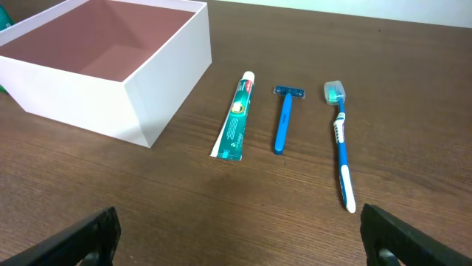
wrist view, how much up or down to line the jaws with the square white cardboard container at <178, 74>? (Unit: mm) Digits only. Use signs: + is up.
14
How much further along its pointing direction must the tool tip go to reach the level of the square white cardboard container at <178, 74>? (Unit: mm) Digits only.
225
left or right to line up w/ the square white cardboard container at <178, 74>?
left
